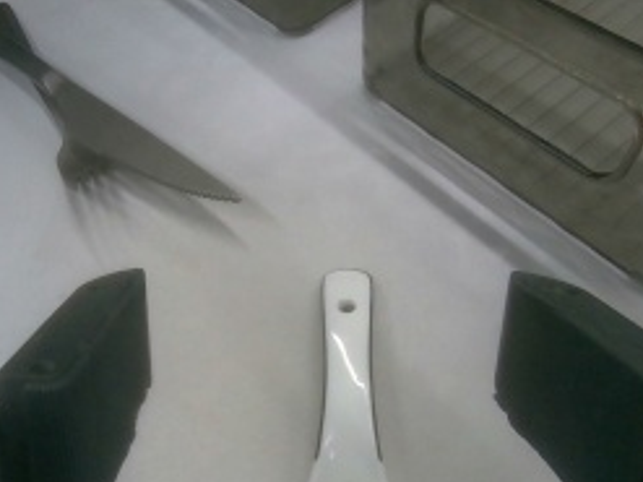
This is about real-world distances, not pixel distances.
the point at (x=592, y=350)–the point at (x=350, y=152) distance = 17.0 cm.
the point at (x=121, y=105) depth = 26.5 cm.
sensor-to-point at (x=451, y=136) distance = 23.0 cm.
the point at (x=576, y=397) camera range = 8.3 cm.
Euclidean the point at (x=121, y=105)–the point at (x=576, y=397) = 24.1 cm.
